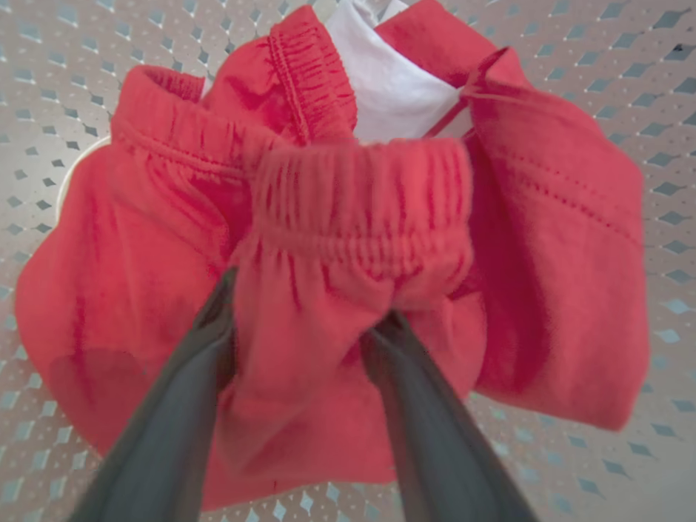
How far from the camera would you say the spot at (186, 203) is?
4.4 inches.
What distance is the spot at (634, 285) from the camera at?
3.5 inches.
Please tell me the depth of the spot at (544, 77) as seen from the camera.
7.0 inches.
